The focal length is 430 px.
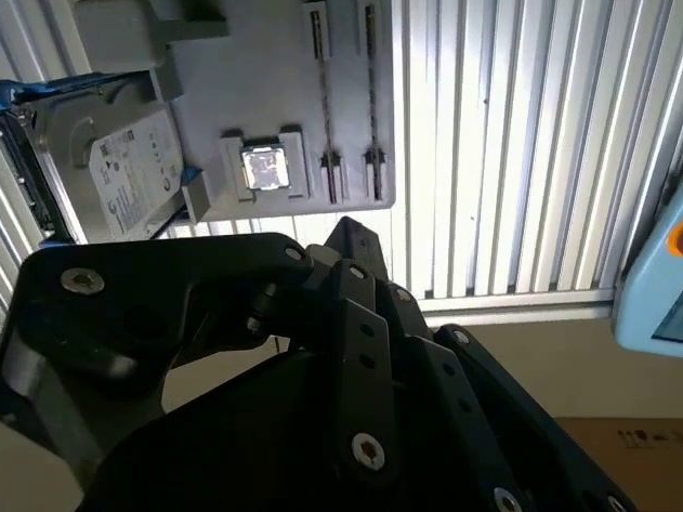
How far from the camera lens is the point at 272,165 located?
13.32 inches

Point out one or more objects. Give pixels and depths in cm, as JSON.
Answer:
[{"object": "slatted table", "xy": [513, 148], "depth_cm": 34.8}]

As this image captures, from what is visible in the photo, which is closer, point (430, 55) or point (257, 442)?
point (257, 442)

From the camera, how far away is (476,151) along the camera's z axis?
34.9 centimetres

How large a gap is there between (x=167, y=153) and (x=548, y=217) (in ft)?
1.05

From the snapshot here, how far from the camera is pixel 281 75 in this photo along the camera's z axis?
1.034 ft

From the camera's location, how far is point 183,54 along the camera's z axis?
1.015 ft

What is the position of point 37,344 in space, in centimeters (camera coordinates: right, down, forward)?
(-4.6, 1.3, 6.3)

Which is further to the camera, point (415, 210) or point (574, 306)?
point (574, 306)

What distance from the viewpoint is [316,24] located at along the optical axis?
0.28 metres

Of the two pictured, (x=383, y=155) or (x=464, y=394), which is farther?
(x=383, y=155)

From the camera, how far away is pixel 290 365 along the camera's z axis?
8.2 centimetres

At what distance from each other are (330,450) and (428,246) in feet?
1.13

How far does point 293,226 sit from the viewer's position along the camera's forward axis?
1.268 ft

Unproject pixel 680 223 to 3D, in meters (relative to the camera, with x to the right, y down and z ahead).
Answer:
(0.272, -0.026, 0.342)

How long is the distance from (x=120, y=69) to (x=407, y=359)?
183mm

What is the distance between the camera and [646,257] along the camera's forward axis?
362mm

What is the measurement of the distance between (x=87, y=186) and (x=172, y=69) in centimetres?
12.7
